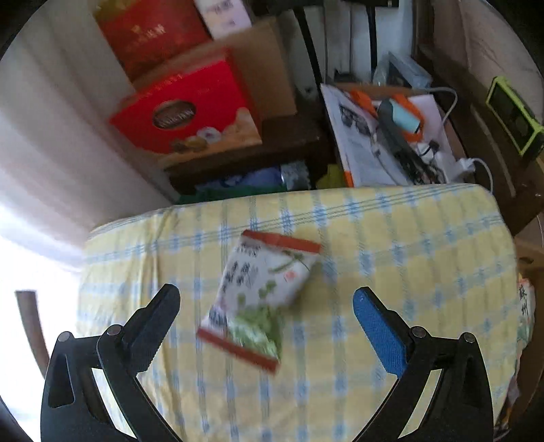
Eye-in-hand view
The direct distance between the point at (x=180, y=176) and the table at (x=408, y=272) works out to 55.3 cm.
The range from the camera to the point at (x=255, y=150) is 48.1 cm.
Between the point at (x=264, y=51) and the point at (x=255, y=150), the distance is 24.1 cm.
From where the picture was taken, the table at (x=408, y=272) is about 13.4 cm away.
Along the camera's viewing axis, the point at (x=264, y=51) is 32.9 cm out.
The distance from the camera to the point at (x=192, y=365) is 14.9 cm.
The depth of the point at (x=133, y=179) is 41.1 cm.
